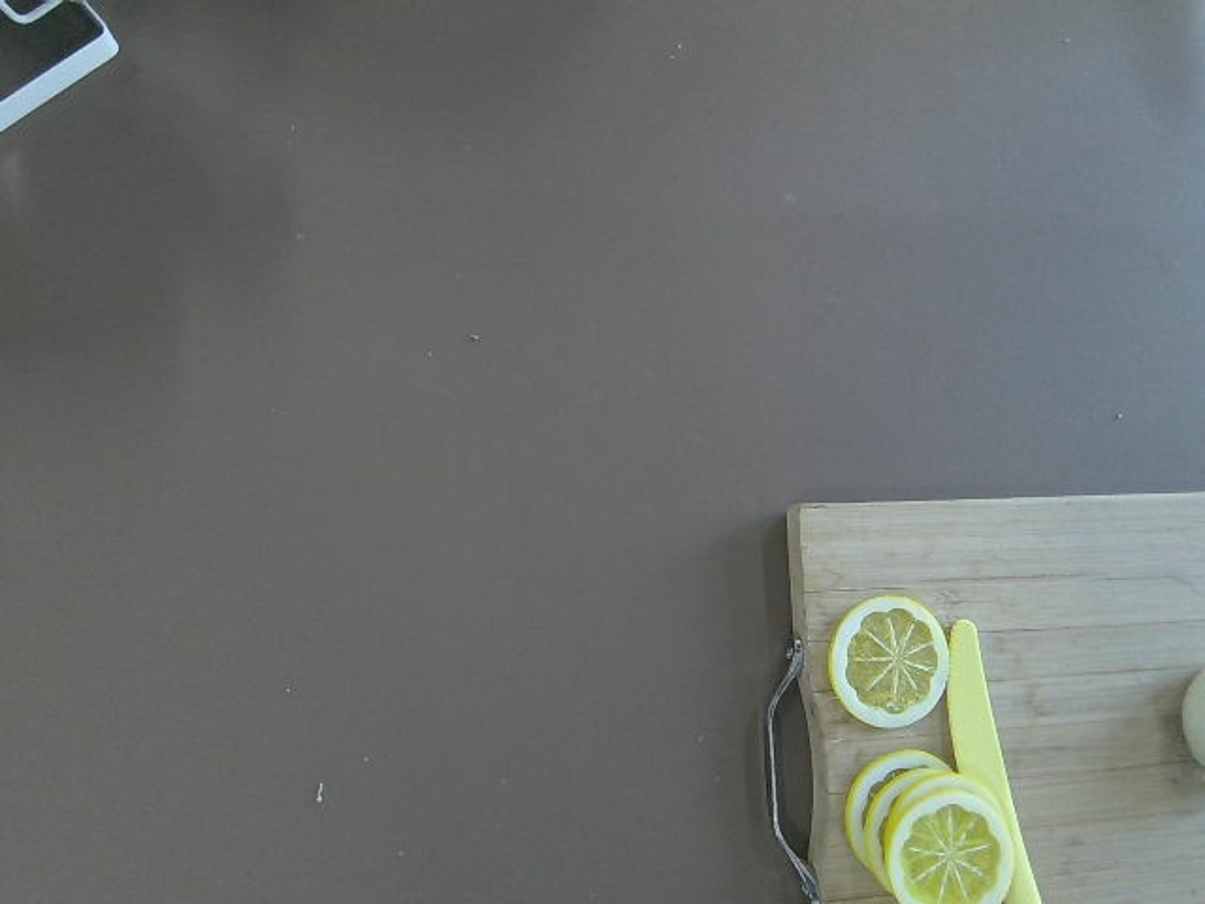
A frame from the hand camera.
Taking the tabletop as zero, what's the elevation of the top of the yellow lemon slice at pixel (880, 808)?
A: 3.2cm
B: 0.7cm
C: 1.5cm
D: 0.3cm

A

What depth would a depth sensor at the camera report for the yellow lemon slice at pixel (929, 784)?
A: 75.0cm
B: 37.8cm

B

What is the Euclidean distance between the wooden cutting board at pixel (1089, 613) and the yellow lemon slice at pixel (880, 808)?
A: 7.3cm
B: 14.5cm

B

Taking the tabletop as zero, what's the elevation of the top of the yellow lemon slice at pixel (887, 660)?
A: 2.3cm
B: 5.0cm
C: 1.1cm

A

